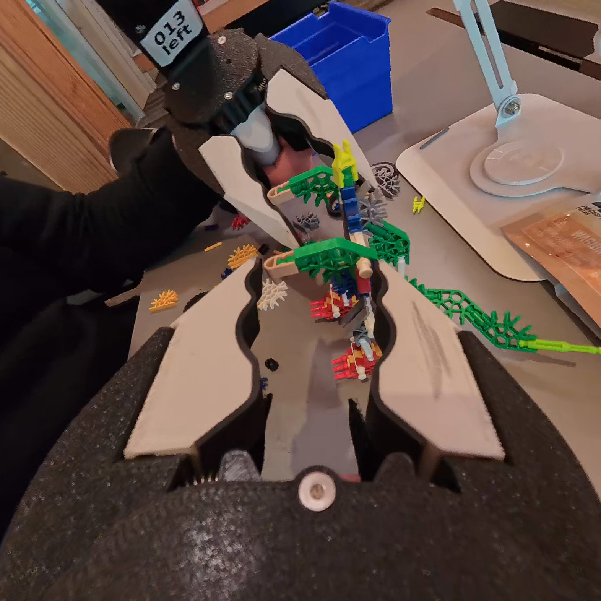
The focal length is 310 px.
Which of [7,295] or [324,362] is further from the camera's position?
[7,295]

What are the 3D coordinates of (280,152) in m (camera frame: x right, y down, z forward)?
(-0.016, -0.119, 0.246)

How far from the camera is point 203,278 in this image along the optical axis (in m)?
0.39

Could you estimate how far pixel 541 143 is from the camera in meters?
0.27

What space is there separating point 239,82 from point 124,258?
287 mm

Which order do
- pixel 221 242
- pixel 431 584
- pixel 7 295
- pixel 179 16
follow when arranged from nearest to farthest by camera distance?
pixel 431 584
pixel 179 16
pixel 7 295
pixel 221 242

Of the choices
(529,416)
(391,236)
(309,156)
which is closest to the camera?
(529,416)

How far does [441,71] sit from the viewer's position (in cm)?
42.7

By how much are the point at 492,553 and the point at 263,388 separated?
0.762 feet

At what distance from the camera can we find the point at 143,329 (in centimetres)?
37.5

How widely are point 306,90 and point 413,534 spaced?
0.22m

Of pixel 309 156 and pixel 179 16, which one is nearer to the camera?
pixel 179 16

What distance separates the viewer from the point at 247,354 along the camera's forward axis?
85 mm

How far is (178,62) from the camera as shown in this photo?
215 millimetres

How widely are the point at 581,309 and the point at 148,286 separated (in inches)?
17.53

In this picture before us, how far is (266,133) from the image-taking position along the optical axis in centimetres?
22.8

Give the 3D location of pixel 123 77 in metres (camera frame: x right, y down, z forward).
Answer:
(-2.228, -2.832, 3.999)

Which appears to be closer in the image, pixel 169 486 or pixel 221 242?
pixel 169 486

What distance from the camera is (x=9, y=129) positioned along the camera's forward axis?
2.191 feet

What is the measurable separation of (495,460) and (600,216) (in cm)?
25.6

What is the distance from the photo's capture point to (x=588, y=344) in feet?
0.60

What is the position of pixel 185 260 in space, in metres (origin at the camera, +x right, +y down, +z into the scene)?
(-0.153, -0.055, 0.421)

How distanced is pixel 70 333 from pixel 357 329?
30.3 cm
